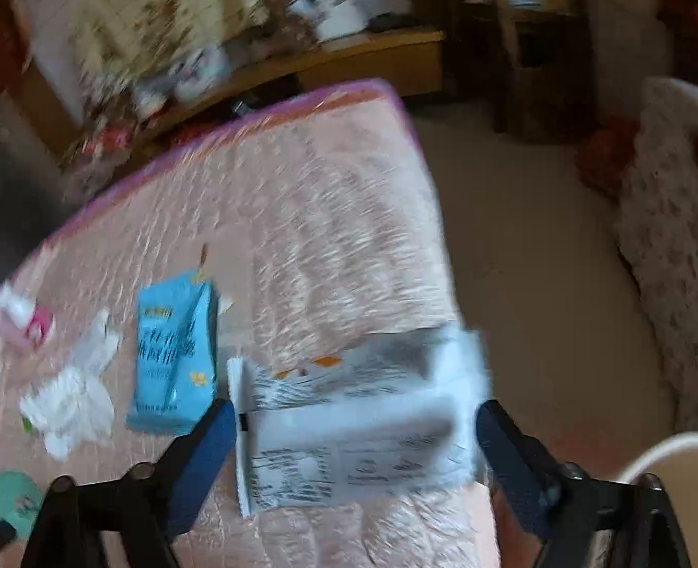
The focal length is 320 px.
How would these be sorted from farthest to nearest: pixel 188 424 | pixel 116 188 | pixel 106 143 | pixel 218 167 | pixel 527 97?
pixel 106 143 > pixel 527 97 > pixel 116 188 > pixel 218 167 > pixel 188 424

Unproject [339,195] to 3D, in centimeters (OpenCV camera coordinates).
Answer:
(-0.8, -7.8, 27.8)

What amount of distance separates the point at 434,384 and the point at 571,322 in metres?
0.645

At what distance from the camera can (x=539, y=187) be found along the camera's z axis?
836 millimetres

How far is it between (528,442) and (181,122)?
1.522 meters

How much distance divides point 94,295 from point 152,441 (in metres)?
0.260

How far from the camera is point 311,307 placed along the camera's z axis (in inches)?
8.31

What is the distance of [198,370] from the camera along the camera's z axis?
18.2 cm

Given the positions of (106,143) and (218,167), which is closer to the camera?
(218,167)

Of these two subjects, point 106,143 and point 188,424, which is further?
point 106,143

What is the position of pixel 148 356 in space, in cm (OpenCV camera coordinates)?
(-14.1, 4.7, 18.9)

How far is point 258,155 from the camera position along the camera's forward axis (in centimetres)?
38.2

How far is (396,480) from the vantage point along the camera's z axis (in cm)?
12.2

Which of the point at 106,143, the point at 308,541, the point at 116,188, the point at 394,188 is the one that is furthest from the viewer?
the point at 106,143

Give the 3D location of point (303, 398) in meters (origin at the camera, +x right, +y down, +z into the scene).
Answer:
(-0.020, 0.050, 0.134)

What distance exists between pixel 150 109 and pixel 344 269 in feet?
4.753

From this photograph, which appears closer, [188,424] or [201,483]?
[201,483]

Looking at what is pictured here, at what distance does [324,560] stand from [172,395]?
13.1 cm

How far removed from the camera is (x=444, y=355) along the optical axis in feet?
0.424

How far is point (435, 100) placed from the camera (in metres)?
1.280

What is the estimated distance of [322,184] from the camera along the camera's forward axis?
0.297 metres

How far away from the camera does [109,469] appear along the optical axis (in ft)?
0.562

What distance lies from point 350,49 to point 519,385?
1153 mm
